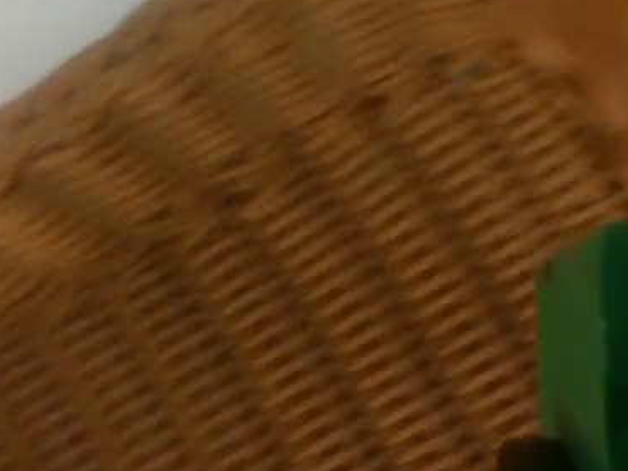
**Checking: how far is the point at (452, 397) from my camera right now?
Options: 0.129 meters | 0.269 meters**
0.269 meters

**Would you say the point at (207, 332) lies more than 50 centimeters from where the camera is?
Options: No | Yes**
No

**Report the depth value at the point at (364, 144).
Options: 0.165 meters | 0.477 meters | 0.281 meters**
0.281 meters

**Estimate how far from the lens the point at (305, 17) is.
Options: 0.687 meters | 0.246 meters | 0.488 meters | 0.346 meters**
0.246 meters

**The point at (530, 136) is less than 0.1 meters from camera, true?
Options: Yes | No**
No

